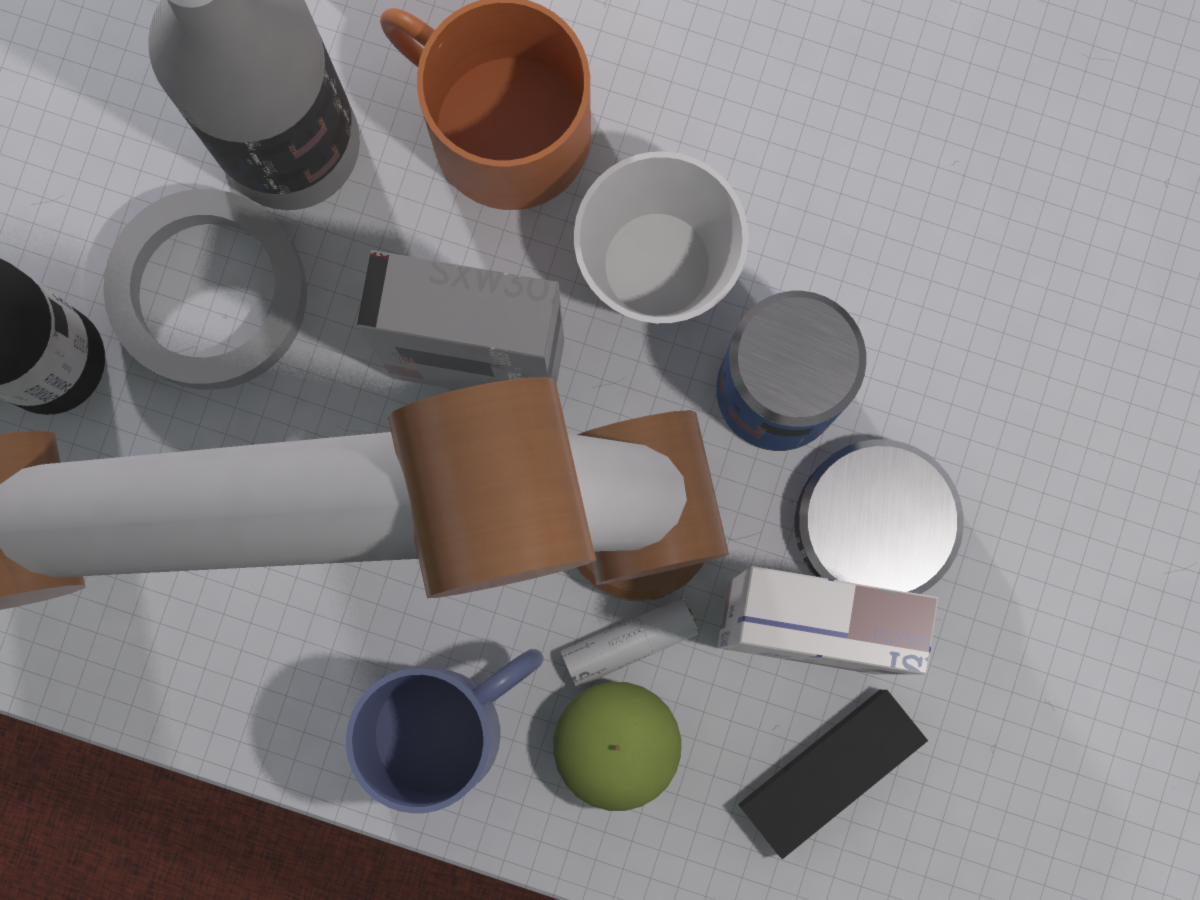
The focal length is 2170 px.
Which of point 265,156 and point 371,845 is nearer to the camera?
point 265,156

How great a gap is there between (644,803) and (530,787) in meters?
0.070

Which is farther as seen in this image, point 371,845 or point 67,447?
point 371,845

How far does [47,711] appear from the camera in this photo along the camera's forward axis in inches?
44.95

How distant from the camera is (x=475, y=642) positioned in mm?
1146

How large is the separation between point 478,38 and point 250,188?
0.464ft

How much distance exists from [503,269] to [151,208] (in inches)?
7.41

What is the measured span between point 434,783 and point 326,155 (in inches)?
12.95

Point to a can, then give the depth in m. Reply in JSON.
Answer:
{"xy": [880, 517], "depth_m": 1.117}

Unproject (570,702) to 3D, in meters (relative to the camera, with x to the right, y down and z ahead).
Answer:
(-0.015, 0.129, 1.108)

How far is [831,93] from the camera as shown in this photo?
1.176 m

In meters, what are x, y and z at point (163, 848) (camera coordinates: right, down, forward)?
(-0.386, 0.352, 1.922)

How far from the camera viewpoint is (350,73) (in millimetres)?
1177

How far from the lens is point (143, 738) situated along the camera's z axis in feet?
3.741

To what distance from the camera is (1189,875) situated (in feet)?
3.719

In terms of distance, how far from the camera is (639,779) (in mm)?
1083

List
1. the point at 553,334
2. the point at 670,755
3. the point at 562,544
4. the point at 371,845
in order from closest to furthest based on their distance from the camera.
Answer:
1. the point at 562,544
2. the point at 553,334
3. the point at 670,755
4. the point at 371,845

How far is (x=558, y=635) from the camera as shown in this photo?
3.760 ft
